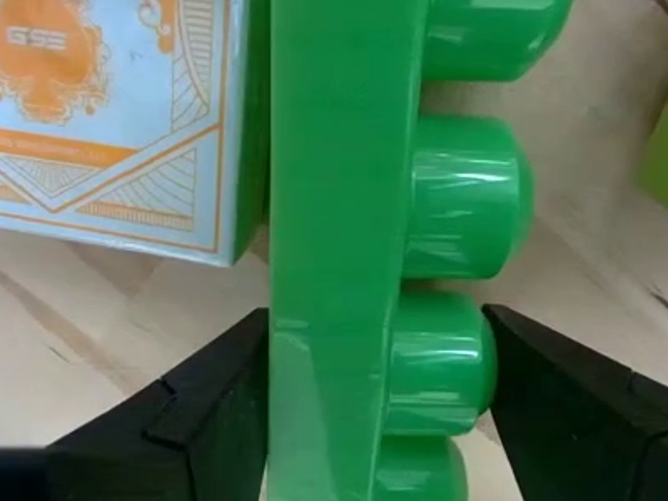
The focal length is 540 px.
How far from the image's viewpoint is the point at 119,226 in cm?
8.6

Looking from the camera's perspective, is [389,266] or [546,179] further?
[546,179]

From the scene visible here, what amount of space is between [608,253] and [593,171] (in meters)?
0.017

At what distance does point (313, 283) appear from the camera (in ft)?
0.242

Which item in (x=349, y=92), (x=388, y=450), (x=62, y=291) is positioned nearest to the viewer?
(x=349, y=92)

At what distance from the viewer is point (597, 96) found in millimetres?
93

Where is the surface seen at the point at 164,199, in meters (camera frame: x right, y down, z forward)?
(-0.026, -0.008, 0.083)

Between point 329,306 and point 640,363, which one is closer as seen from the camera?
point 329,306

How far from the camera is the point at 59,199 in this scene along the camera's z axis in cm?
8.6

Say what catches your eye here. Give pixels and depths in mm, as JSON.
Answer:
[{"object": "orange-patterned card box", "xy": [57, 80], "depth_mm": 78}, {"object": "studs", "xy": [466, 364], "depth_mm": 85}, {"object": "flat underside", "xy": [283, 364], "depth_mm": 79}, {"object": "long green brick", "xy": [349, 164], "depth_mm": 68}]

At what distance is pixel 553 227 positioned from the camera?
10.3 centimetres

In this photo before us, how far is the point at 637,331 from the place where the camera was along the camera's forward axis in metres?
0.109

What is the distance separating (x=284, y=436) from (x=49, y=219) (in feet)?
0.167

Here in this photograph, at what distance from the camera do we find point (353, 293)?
0.074 meters

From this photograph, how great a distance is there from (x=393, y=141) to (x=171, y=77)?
0.033 meters

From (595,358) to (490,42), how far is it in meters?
0.048

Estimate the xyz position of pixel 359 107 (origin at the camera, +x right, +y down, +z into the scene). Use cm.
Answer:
(0.3, -1.7, 6.5)

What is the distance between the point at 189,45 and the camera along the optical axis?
2.86 inches
